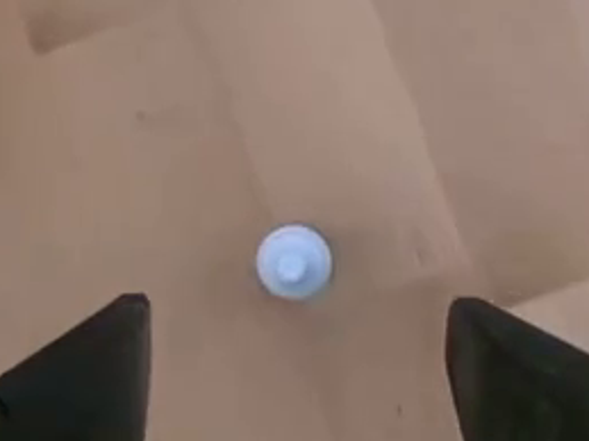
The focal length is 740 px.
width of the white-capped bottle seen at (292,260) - 2 centimeters
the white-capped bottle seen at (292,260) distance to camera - 17 centimeters
